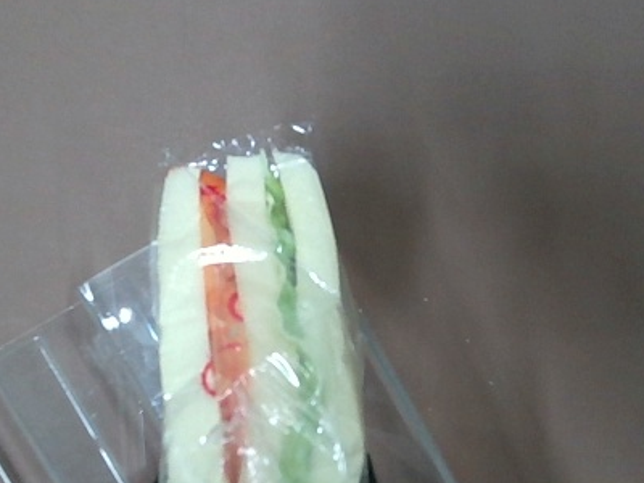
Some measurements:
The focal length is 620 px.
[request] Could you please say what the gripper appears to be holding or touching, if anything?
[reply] Possibly the sandwich, though the gripper is barely visible.
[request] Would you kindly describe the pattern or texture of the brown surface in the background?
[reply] The brown surface looks plain and mostly smooth, with no distinct pattern.
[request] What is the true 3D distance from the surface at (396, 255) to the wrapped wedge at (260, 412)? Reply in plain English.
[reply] The wrapped wedge at (260, 412) lies at a distance from the surface at (396, 255) of about 23.9 centimeters.
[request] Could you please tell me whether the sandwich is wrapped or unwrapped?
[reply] The sandwich is wrapped in clear plastic film.
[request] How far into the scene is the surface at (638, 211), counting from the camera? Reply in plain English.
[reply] The z-distance from the camera to the surface at (638, 211) is 35.0 centimeters.
